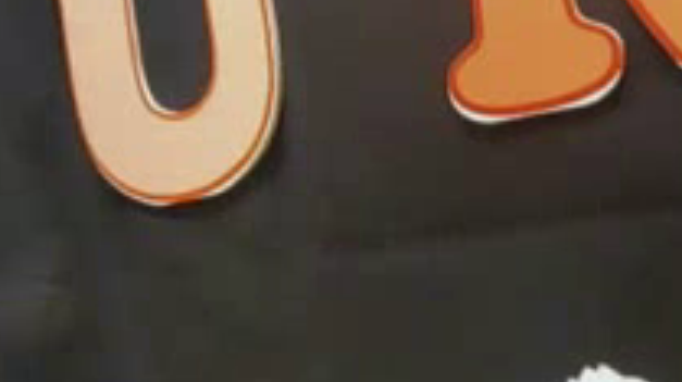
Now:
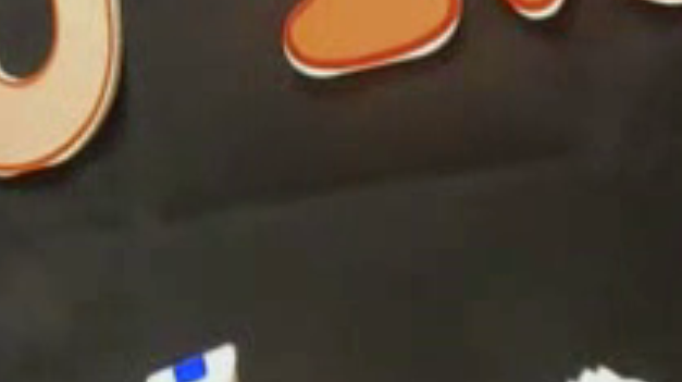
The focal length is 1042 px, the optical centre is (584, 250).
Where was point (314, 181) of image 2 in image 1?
[476, 221]
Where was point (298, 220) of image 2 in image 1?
[459, 257]
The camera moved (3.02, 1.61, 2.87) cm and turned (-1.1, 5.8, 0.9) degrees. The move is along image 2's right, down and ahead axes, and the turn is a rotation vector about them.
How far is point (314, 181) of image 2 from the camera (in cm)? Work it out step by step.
Same point in image 1: (476, 221)
Lens distortion: too large to triangulate
Estimated depth ≈ 64.2 cm
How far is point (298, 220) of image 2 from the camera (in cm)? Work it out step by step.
Same point in image 1: (459, 257)
Lens distortion: too large to triangulate
Estimated depth ≈ 65.3 cm
